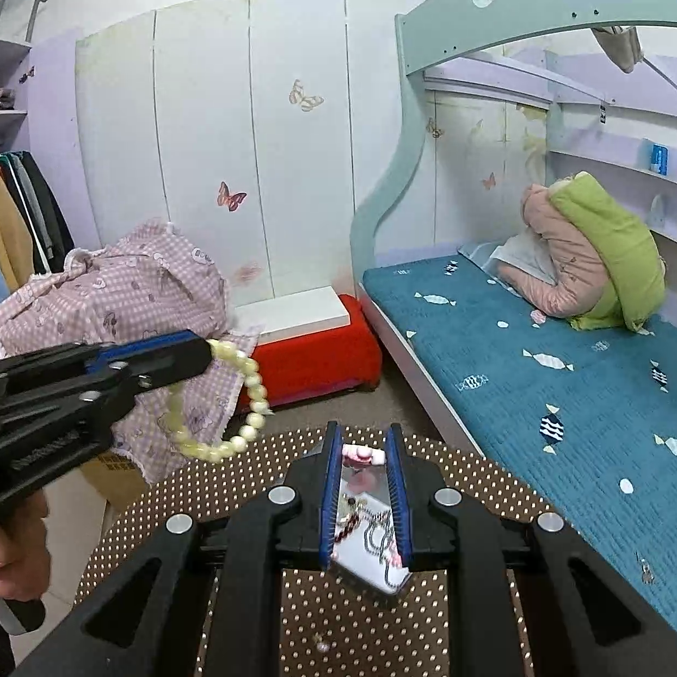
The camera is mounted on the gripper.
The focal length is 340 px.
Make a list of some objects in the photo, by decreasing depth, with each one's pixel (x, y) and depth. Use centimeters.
- white flat box: [309, 312]; 134.8 cm
- red storage ottoman: [328, 361]; 133.2 cm
- pink pillow: [582, 277]; 96.9 cm
- green blanket: [627, 249]; 87.6 cm

